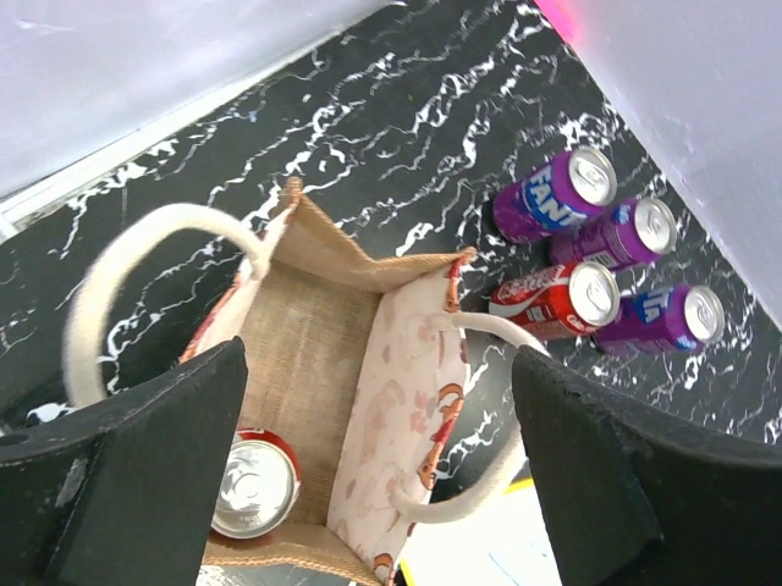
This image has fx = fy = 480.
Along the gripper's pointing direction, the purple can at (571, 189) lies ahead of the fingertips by 253 millimetres.
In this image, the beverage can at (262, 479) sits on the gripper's left.
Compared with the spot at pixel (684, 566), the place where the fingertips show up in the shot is higher.
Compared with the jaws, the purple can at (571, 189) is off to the right.
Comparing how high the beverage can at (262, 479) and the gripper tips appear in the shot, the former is lower.
